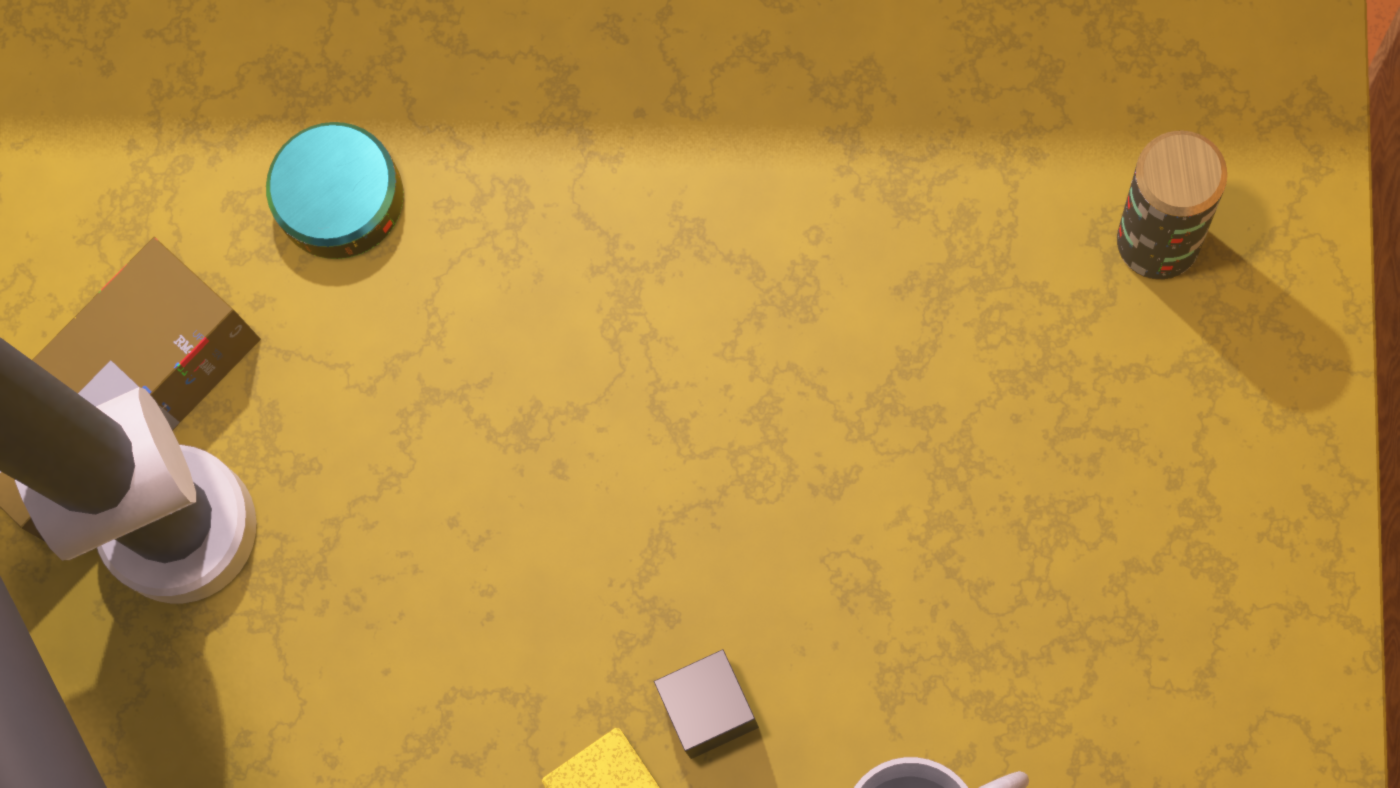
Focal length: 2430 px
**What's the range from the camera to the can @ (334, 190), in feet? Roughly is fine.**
5

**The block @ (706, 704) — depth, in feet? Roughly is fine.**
5

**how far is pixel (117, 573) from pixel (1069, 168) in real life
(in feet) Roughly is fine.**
2

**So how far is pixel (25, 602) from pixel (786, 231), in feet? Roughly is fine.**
2

